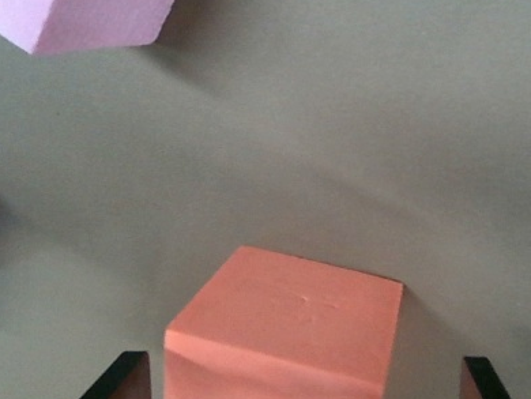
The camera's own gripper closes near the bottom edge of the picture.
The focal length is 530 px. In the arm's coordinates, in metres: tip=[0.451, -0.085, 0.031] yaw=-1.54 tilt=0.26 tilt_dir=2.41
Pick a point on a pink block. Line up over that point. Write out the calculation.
Pink block: pixel (278, 353)
Going straight down, the gripper lands at: (306, 382)
Error right in the image ≈ -0.002 m
Error up in the image ≈ 0.023 m
Image right, in the arm's axes = (cos(yaw), sin(yaw)) = (cos(-1.54), sin(-1.54)) = (0.031, -1.000)
Image up, in the arm's axes = (-sin(yaw), cos(yaw)) = (1.000, 0.031)
Move = error right × image right + error up × image up = -0.002 × (0.031, -1.000) + 0.023 × (1.000, 0.031) = (0.023, 0.003) m
Goal = tip + move = (0.451, -0.085) + (0.023, 0.003) = (0.474, -0.082) m
Distance to move = √(0.023² + 0.003²) = 0.023 m
Lined up before moving (within 0.02 m)? 0.023 ≥ 0.02, so no
